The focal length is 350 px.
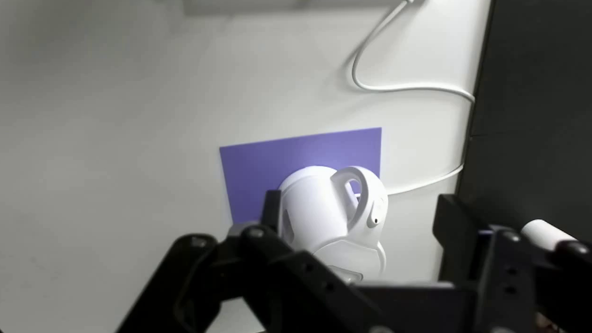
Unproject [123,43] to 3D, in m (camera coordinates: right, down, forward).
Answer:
(-0.222, -0.159, 0.447)

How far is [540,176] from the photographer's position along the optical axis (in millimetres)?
638

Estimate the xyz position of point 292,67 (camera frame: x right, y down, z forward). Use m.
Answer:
(-0.005, -0.141, 0.494)

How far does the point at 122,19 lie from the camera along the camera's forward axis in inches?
17.13

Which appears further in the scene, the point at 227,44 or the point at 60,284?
the point at 60,284

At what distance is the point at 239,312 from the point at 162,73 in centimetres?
48.0

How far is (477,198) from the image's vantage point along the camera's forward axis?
2.113 ft

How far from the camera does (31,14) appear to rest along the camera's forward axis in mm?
419

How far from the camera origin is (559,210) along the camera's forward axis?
2.258 feet

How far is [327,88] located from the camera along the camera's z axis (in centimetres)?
51.5

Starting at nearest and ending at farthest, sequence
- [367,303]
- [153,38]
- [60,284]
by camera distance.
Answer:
[367,303], [153,38], [60,284]

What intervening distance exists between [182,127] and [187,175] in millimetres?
80

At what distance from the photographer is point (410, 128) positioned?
0.565 m

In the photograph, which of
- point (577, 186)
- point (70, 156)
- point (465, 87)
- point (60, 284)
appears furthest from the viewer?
point (577, 186)

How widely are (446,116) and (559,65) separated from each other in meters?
0.188

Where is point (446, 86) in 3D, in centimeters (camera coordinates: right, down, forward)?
(23.5, -12.4, 54.0)

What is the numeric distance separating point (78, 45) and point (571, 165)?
82.1 cm

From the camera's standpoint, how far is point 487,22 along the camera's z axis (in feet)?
1.668

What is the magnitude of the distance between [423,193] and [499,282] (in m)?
0.569

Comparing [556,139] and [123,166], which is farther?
[556,139]

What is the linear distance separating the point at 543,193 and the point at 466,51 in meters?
0.341

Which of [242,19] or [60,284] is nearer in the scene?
[242,19]

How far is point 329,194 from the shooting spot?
49.5 cm
